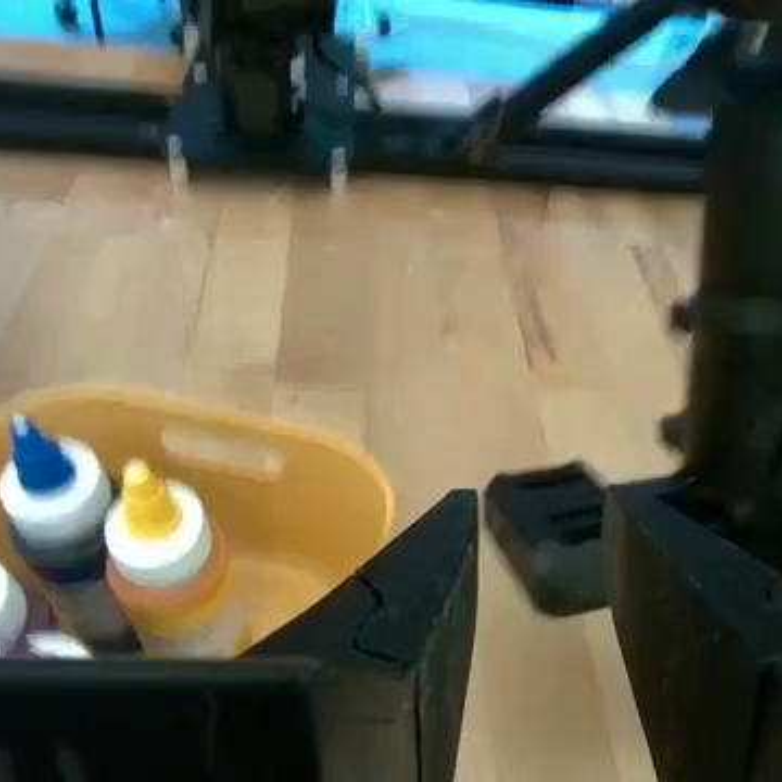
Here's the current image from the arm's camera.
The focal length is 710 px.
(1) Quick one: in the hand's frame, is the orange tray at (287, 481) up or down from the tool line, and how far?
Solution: 68 mm down
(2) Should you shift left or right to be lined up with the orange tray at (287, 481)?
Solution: left
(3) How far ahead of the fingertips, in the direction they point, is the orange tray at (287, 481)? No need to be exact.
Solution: 149 mm
